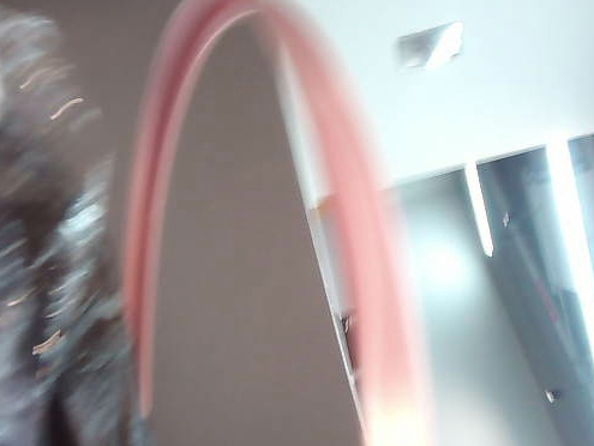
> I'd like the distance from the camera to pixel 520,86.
Roughly 215 centimetres
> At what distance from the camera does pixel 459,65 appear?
Roughly 207 centimetres
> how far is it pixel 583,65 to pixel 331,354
Roughly 203 centimetres
